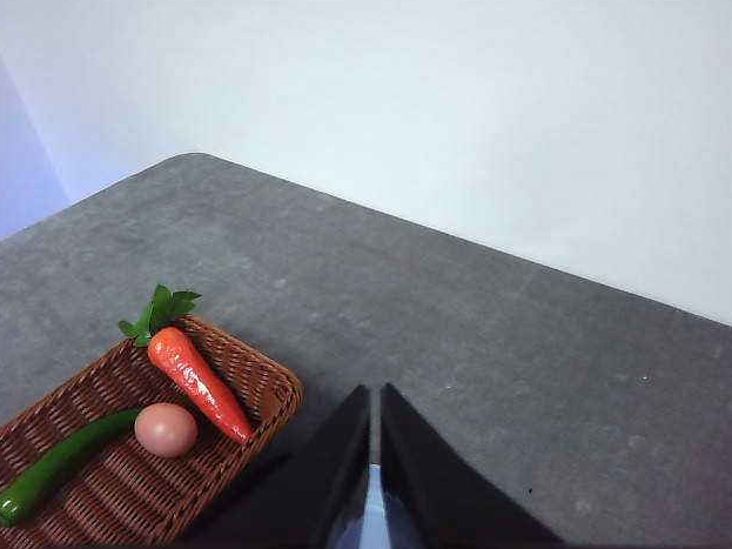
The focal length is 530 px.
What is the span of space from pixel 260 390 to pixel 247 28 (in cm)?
53.8

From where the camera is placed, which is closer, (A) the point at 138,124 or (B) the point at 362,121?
(B) the point at 362,121

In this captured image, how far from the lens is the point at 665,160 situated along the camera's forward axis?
1.706 ft

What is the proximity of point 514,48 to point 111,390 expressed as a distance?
52.5 cm

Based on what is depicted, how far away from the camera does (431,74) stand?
24.65 inches

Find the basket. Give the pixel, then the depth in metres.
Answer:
[115,491], 0.449 metres

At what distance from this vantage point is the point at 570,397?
508 millimetres

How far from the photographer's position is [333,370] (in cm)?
55.5

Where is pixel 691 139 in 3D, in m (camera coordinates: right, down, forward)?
(0.306, -0.127, 0.496)

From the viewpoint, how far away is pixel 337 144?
779 millimetres

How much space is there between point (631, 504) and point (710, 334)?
23.5 centimetres

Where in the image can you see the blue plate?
(371,527)

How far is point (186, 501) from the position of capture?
1.259ft

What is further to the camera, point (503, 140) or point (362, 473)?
point (503, 140)

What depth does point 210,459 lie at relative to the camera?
1.534ft

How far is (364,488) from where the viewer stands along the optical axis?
0.105 meters

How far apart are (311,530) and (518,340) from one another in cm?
53.4

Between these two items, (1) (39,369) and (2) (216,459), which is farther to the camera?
(1) (39,369)

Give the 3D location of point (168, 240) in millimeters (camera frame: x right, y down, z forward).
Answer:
(-285, -49, 771)
